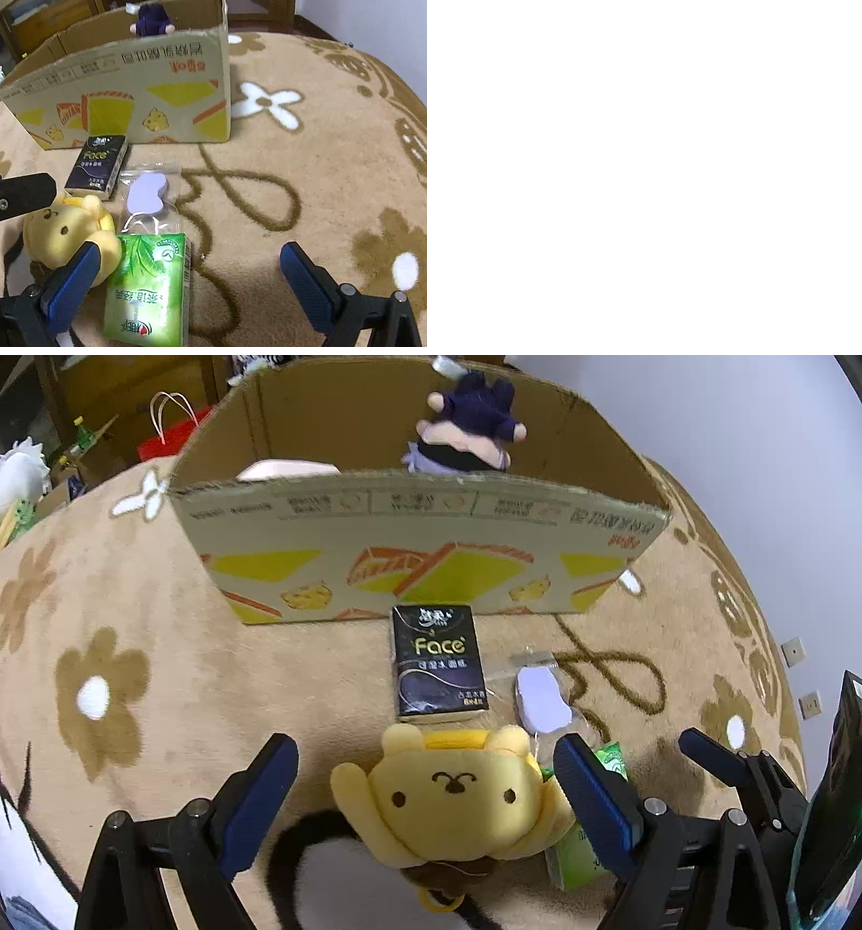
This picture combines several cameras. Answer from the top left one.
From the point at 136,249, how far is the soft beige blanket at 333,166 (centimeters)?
17.6 centimeters
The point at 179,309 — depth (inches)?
4.2 inches
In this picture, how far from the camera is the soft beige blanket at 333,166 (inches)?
7.1 inches
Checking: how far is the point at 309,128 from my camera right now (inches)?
8.1 inches
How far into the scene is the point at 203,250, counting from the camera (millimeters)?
150 millimeters
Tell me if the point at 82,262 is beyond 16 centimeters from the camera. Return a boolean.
false
